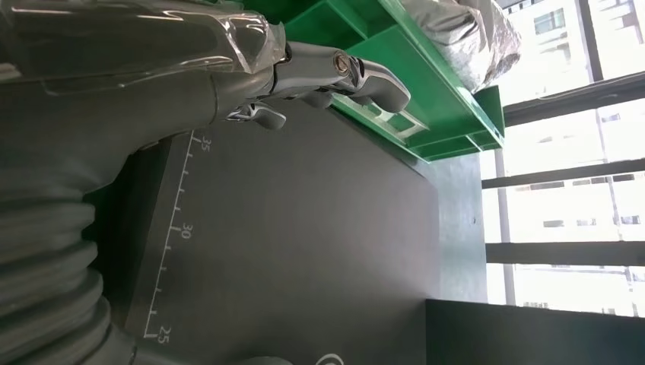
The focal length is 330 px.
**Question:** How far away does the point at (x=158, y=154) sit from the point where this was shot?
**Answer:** The depth is 174 mm.

